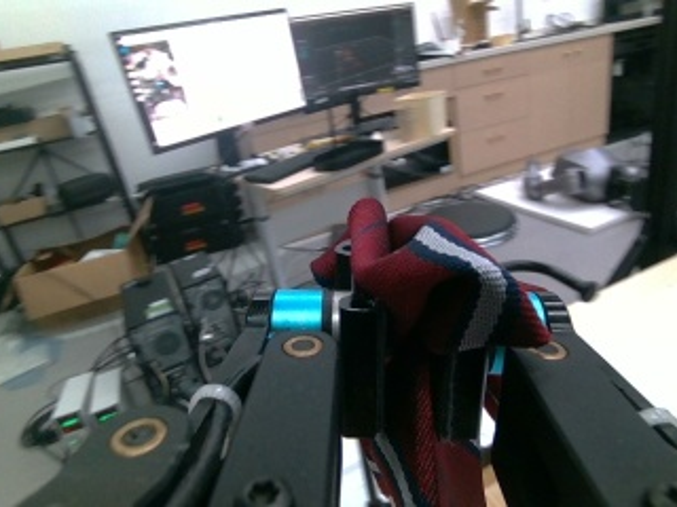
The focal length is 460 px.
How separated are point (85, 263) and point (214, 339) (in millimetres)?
962

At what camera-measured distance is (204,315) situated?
64.17 inches

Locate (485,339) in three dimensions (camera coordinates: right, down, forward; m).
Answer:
(0.023, 0.014, 0.072)

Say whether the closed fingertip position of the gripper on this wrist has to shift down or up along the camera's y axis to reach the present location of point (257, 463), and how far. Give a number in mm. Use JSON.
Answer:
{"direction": "down", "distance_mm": 16}

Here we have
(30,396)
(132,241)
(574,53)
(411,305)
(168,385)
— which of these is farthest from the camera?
(574,53)

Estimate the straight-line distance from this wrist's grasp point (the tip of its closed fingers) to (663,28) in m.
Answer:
1.513

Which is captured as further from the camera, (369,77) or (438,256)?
(369,77)

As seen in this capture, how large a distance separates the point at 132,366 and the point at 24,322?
4.107 feet

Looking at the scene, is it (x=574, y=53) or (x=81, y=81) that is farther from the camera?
(x=574, y=53)

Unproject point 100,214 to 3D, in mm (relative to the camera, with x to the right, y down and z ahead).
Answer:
(-1363, -225, 2662)

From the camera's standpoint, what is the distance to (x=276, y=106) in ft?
5.483

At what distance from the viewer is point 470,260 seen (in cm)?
7.3

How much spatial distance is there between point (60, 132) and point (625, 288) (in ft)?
8.909

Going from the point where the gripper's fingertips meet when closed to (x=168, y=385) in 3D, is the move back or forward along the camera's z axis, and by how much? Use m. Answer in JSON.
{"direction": "forward", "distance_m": 1.317}

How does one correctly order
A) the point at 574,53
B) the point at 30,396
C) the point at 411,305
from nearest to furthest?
the point at 411,305 → the point at 30,396 → the point at 574,53

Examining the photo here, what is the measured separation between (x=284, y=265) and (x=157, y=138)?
3.593 feet

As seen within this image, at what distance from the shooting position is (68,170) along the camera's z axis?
2672 mm

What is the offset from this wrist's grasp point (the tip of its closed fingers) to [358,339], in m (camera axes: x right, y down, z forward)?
(-0.009, 0.008, -0.031)

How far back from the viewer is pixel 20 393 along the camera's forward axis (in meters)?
1.795

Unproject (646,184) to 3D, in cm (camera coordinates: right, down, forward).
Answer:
(95.0, -21.2, 137.9)

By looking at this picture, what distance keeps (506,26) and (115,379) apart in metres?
3.149

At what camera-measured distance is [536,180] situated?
2.575m

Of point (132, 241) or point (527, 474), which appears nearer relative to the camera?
point (527, 474)

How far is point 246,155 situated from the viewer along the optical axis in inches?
68.93

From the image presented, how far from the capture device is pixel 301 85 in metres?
1.719

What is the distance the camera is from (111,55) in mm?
2516

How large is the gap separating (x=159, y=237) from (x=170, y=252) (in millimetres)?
105
